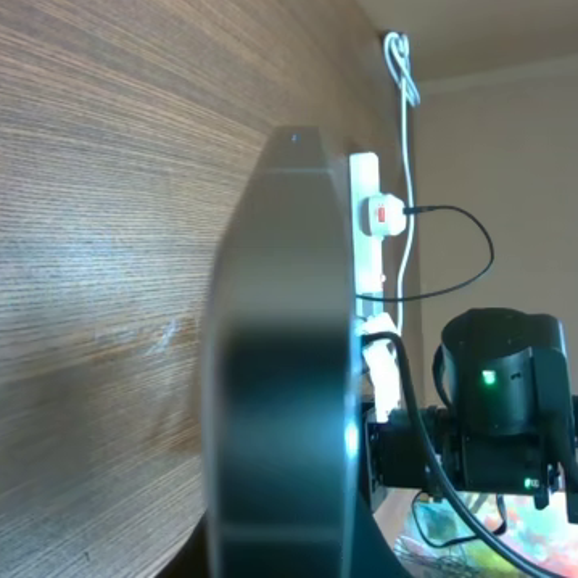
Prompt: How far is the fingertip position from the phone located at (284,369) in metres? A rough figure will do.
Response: 0.05 m

